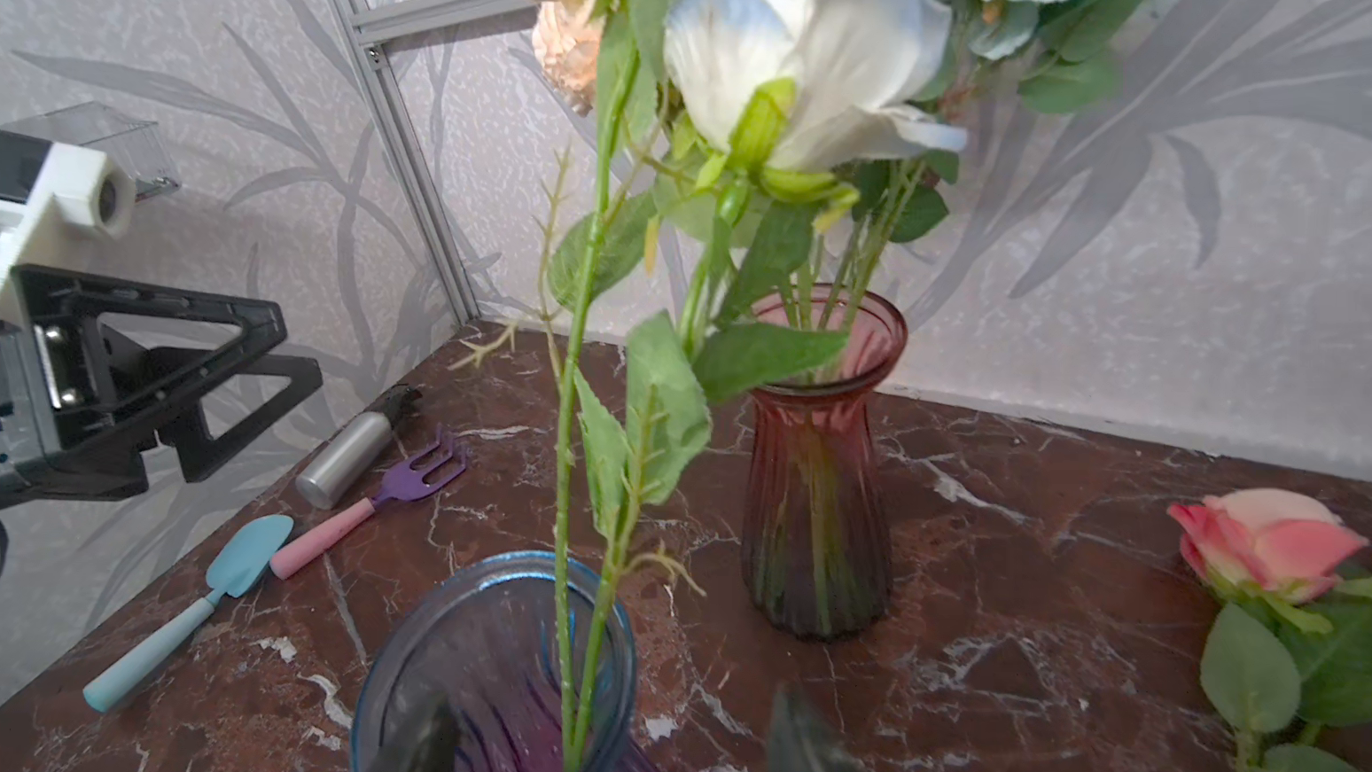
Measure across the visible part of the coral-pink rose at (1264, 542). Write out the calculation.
Real span ≈ 5.8 cm
Opposite edges: (1257, 586), (1274, 489)
Apparent span = √((1274 - 1257)² + (586 - 489)²) = 98 px
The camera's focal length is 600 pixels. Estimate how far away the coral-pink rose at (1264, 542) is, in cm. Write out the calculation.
Distance from the camera = focal length × real span / apparent span = 600 × 5.8 / 98 = 35.5 cm
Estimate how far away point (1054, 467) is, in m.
0.485
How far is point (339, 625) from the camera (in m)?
0.526
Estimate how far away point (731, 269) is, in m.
0.184
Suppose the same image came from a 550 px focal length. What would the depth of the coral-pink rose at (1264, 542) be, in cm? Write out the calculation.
Distance from the camera = focal length × real span / apparent span = 550 × 5.8 / 98 = 32.6 cm
